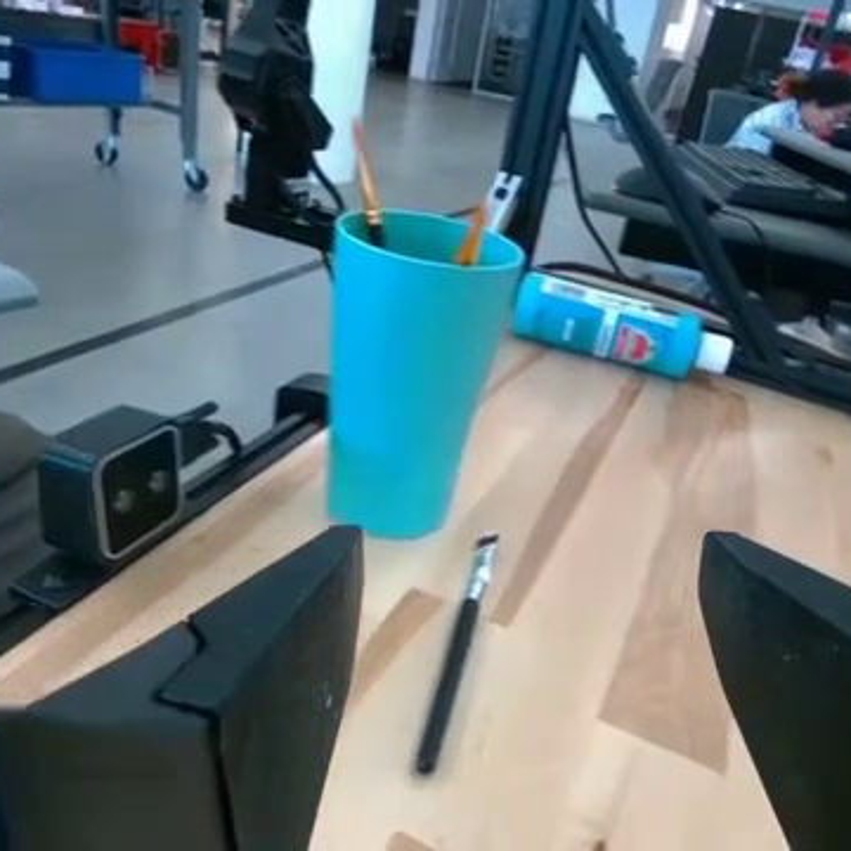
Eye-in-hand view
> Operator question: is the cup at pixel (412, 367) to the gripper's left in this view?
A) No
B) Yes
B)
> Looking down the gripper's axis, how far ahead of the tips is the cup at pixel (412, 367)?
A) 19.4 cm
B) 13.1 cm
C) 8.9 cm
A)
